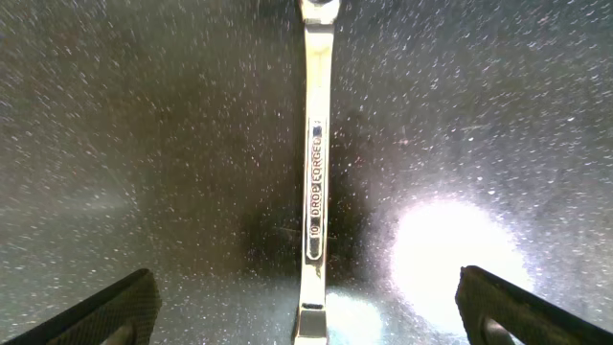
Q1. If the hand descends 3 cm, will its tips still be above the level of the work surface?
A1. yes

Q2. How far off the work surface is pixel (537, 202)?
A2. approximately 0.0 cm

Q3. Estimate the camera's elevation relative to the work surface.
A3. approximately 15.6 cm

